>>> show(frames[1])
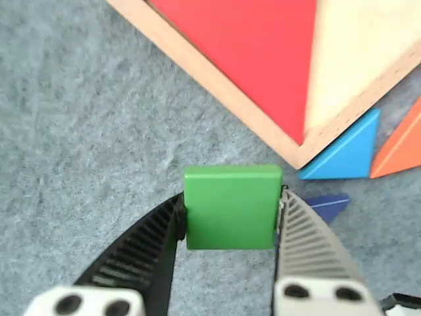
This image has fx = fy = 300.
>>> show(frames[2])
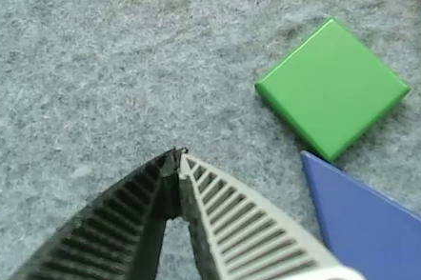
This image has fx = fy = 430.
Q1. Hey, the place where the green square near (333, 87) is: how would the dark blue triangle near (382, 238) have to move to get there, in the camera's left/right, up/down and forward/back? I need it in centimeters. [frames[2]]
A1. 1.0 left / 4.4 up / 1.3 forward

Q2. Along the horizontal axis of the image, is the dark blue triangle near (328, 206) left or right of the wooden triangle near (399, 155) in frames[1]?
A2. left

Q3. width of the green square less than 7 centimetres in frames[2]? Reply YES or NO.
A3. YES.

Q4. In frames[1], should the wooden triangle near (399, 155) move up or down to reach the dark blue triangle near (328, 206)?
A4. down

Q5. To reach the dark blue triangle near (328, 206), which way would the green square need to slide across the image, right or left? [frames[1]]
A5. right

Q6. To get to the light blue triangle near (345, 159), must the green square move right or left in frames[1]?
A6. right

